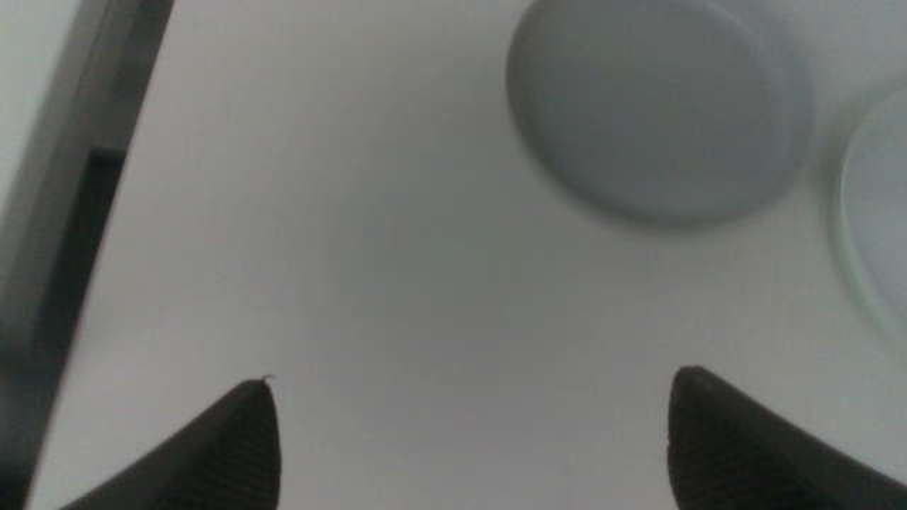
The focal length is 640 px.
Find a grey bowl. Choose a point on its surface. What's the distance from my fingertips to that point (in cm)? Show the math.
Where the fingertips would meet: at (473, 422), depth ~ 11.9 cm
Grey bowl: at (659, 105), depth ~ 40.4 cm
Forward = object depth - fingertip depth = 40.4 - 11.9 = 28.5 cm
Right of the fingertips ~ 12.6 cm
Down from the fingertips ~ -12.5 cm
Straight-line distance = sqrt(forward**2 + right**2 + down**2) = sqrt(28.5**2 + 12.6**2 + (-12.5)**2) = 33.6 cm
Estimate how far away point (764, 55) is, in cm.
42.0
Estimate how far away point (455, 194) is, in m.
0.376
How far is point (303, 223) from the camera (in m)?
0.365
